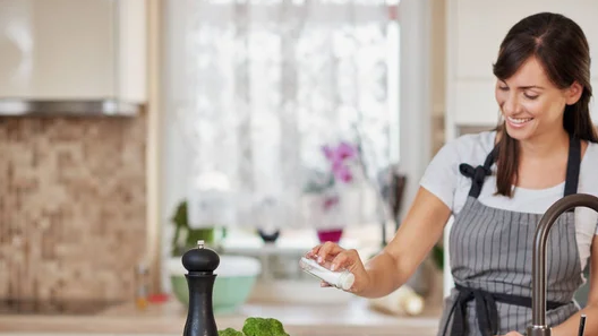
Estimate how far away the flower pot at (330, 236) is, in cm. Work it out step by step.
Endpoints: (316, 233), (343, 233)
Real size ≈ 10.9 cm
Apparent size = 343 − 316 = 27 px
Focal length ≈ 1000 px
Distance from the camera = focal length × real size ÷ apparent size = 1000 × 10.9 ÷ 27 = 403.7 cm
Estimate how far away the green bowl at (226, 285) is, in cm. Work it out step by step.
Endpoints: (168, 275), (260, 270)
Real size ≈ 34.8 cm
Apparent size = √((260 − 168)² + (275 − 270)²) = 92 px
Distance from the camera = focal length × real size ÷ apparent size = 1000 × 34.8 ÷ 92 = 378.3 cm
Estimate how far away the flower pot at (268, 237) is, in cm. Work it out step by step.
Endpoints: (256, 231), (280, 232)
Real size ≈ 10.0 cm
Apparent size = √((280 − 256)² + (232 − 231)²) = 24 px
Distance from the camera = focal length × real size ÷ apparent size = 1000 × 10.0 ÷ 24 = 416.7 cm
